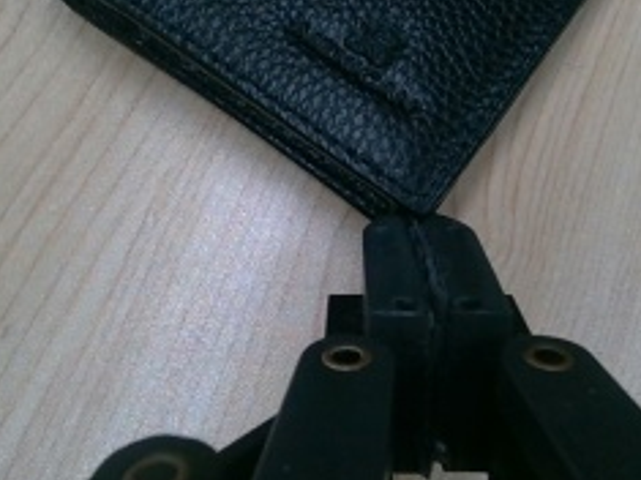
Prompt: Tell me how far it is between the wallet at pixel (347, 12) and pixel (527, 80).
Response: 3.9 cm.

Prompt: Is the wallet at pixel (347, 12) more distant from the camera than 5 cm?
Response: Yes.

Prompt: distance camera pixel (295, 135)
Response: 10.9 cm.

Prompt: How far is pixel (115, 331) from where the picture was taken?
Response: 11.0 cm.

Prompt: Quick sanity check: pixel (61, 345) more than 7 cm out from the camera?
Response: Yes.

